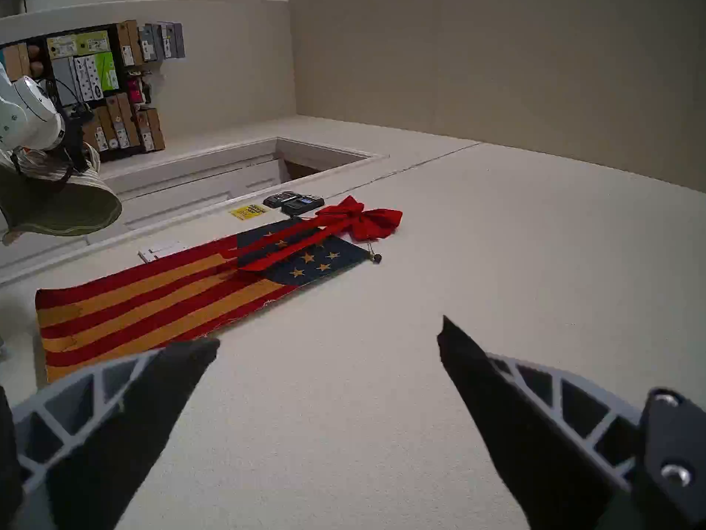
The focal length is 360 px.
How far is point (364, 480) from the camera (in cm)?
42.0
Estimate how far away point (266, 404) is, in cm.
52.9
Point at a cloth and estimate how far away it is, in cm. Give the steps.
Location: (198, 290)
Opposite edges: (41, 337), (349, 243)
Apparent size = √((349 − 41)² + (337 − 243)²) = 322 px
Actual size ≈ 72.6 cm
Depth = focal length × actual size ÷ apparent size = 360 × 72.6 ÷ 322 = 81.2 cm
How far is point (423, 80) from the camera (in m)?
2.064
